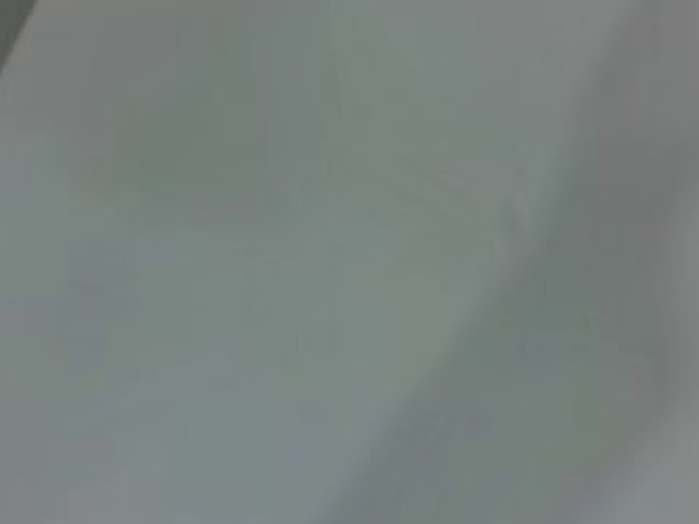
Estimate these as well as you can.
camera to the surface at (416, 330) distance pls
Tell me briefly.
The range from the camera to the surface at (416, 330) is 38.1cm.

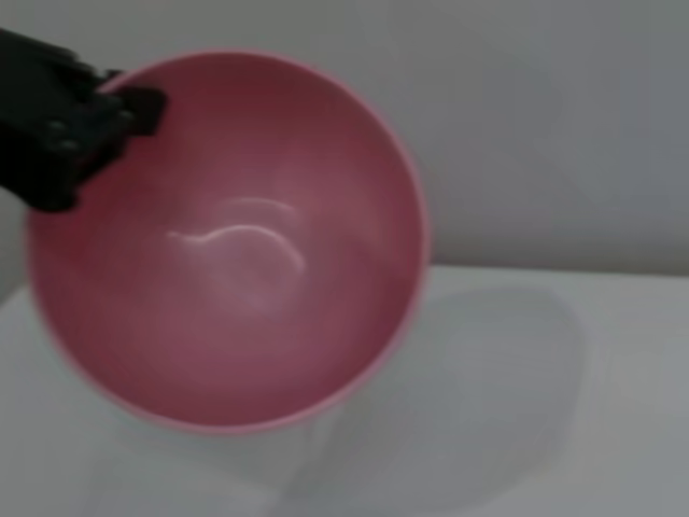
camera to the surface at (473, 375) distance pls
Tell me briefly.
The range from the camera to the surface at (473, 375) is 48.6cm.

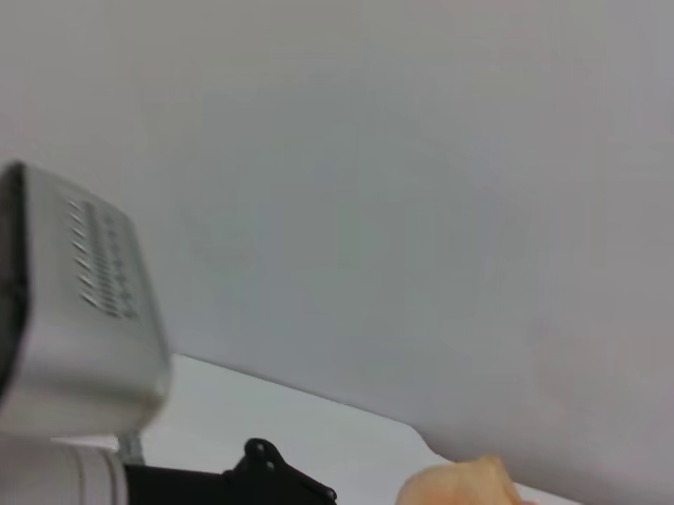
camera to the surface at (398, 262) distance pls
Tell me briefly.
The range from the camera to the surface at (398, 262) is 51.7cm.

